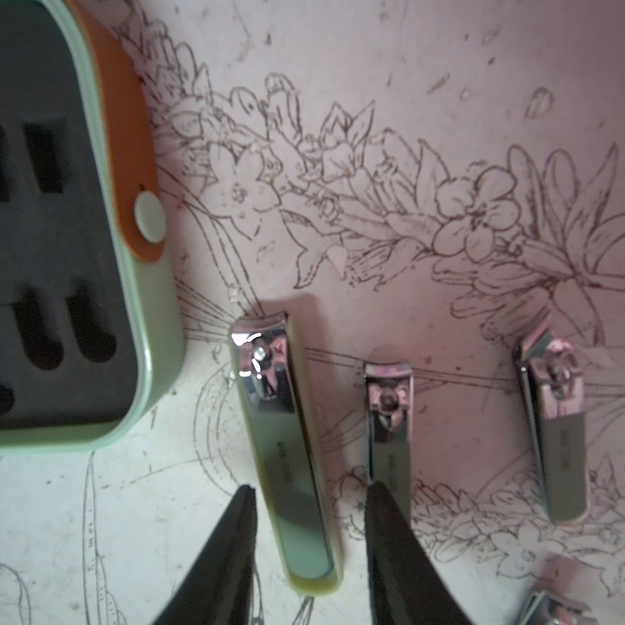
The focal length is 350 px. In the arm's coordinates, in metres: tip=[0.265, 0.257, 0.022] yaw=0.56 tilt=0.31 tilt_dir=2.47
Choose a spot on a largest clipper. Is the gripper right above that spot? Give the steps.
Largest clipper: at (279, 432)
Going straight down, the gripper lands at: (314, 494)
Error right in the picture ≈ -0.009 m
Error up in the picture ≈ 0.019 m
Picture right, in the arm's axes = (cos(yaw), sin(yaw)) = (cos(0.56), sin(0.56)) = (0.847, 0.531)
Picture up, in the arm's axes = (-sin(yaw), cos(yaw)) = (-0.531, 0.847)
Move = error right * picture right + error up * picture up = -0.009 * (0.847, 0.531) + 0.019 * (-0.531, 0.847) = (-0.018, 0.011) m
Goal = tip + move = (0.265, 0.257) + (-0.018, 0.011) = (0.247, 0.268) m
Distance to move = sqrt((-0.018)^2 + 0.011^2) = 0.021 m
Lined up (within 0.02 m)? 0.021 >= 0.02, so no
